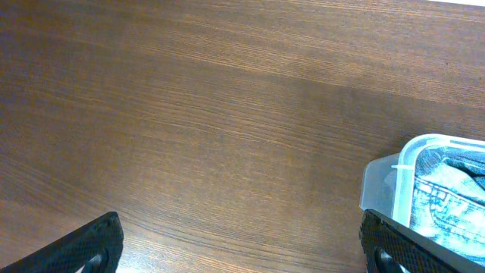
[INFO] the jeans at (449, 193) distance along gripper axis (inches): 4
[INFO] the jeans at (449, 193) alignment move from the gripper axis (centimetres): 18 right, then 7 down
